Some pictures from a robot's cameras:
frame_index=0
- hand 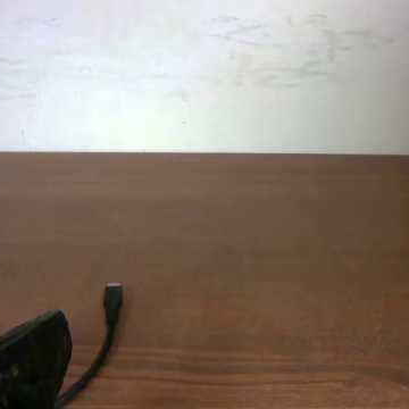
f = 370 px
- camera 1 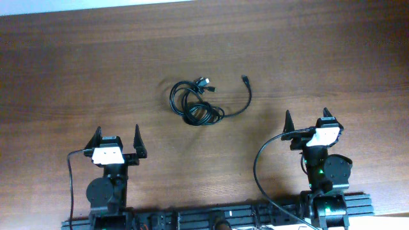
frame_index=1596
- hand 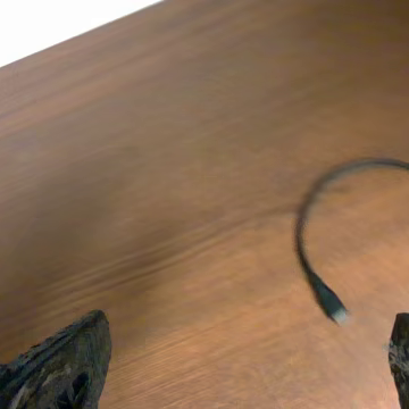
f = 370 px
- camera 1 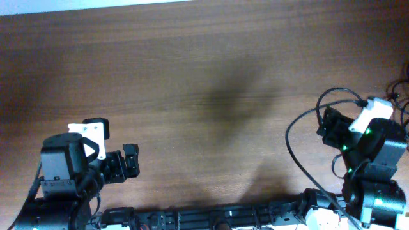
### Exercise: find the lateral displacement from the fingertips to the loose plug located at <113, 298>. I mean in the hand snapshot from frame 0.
left by 12.4cm

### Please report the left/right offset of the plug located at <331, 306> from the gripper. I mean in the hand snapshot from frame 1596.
right by 6.8cm

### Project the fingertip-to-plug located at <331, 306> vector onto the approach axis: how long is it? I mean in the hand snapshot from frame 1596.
around 18.3cm

